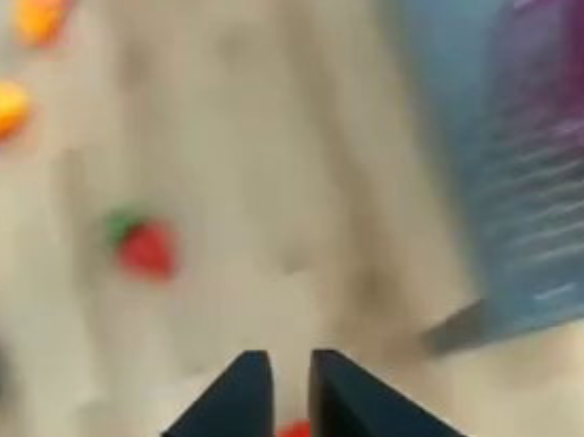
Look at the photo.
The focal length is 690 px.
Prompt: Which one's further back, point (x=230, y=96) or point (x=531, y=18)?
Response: Point (x=230, y=96)

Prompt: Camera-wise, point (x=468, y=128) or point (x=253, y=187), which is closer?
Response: Point (x=468, y=128)

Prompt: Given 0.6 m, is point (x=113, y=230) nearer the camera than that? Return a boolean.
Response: True

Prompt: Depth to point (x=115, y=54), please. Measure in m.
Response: 0.447 m

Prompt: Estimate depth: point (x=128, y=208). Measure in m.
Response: 0.417 m

